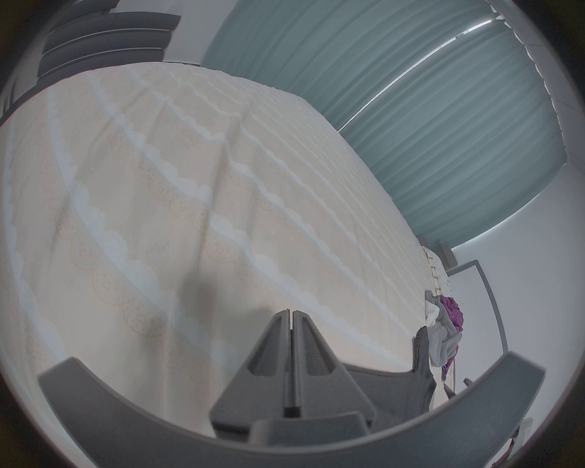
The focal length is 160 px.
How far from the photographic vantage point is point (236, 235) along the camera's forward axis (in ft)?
0.435

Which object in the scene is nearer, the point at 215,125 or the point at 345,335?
the point at 345,335

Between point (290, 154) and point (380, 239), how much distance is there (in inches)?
12.03

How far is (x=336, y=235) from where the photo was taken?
0.244 meters

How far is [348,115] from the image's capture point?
3.378ft

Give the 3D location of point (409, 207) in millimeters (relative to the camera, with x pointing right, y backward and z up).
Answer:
(1120, -1298, 258)

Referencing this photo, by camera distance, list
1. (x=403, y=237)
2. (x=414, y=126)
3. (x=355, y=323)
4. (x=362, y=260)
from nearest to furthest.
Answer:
(x=355, y=323) < (x=362, y=260) < (x=403, y=237) < (x=414, y=126)

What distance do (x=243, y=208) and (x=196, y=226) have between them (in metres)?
0.050

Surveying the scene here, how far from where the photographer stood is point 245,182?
168 mm

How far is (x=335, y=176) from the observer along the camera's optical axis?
372mm

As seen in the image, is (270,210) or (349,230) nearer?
(270,210)

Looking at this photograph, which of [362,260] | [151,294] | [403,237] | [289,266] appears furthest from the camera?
[403,237]

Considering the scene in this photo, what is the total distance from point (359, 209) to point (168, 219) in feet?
1.264

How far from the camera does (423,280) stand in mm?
625

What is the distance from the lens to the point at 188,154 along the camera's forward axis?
136 millimetres

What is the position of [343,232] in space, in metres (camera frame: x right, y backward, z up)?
(0.087, -0.263, 0.004)

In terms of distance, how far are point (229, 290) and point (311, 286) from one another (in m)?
0.088

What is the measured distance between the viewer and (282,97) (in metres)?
0.521

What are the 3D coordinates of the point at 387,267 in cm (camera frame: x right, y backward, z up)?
(22.7, -33.8, -7.8)

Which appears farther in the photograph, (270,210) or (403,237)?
(403,237)

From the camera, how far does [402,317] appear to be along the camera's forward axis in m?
0.287

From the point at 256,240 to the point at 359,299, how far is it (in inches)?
6.73

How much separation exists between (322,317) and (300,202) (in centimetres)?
14.9
